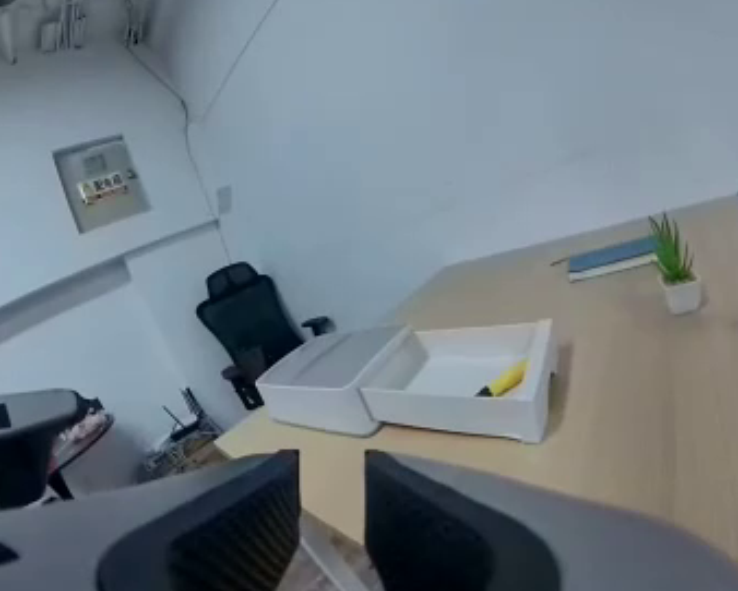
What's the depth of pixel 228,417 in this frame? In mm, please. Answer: 1890 mm
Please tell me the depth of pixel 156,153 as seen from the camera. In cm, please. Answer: 173.5 cm
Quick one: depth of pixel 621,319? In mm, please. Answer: 444 mm
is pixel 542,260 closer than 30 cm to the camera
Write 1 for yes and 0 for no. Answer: 0
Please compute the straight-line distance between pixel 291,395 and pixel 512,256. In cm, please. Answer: 81.0 cm
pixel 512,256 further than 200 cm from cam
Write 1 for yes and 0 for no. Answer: 0
